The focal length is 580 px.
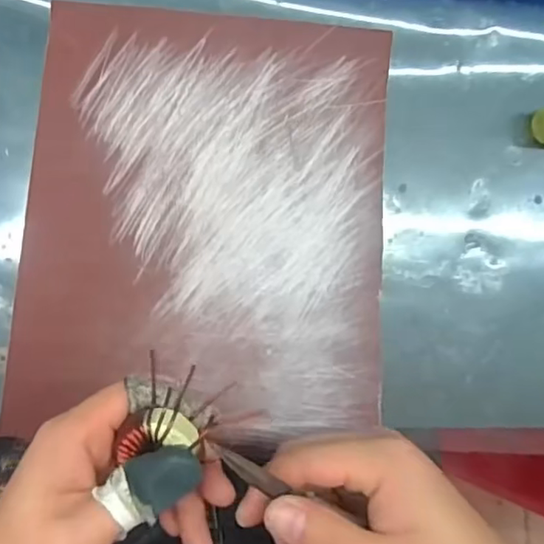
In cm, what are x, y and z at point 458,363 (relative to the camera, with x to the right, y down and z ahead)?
(11.5, 5.4, 40.2)

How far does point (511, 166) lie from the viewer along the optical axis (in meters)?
0.41

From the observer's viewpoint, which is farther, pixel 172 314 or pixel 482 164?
pixel 482 164

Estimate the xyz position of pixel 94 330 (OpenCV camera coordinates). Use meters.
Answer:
(-0.112, 0.035, 0.356)

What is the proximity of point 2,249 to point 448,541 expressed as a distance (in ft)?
0.92

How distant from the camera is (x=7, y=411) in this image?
34.4 centimetres

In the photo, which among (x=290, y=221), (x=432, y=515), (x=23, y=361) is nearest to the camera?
(x=432, y=515)

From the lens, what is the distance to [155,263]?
0.36 meters

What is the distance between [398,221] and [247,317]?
0.12 m

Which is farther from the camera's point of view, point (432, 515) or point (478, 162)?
point (478, 162)

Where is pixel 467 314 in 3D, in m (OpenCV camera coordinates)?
(0.123, 0.023, 0.405)

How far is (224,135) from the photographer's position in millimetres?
368

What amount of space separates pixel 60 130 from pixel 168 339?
0.15 m

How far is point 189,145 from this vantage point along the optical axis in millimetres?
363

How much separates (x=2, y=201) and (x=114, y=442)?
167 millimetres

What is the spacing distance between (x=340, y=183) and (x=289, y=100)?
2.57 inches

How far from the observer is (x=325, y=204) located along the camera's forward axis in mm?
386

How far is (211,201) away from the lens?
14.52 inches

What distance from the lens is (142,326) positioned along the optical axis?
36.3 cm

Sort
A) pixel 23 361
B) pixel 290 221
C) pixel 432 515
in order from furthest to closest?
pixel 290 221
pixel 23 361
pixel 432 515

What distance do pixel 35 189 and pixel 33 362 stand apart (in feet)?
0.35

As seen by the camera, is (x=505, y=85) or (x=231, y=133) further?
(x=505, y=85)

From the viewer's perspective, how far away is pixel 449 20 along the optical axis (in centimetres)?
39.4
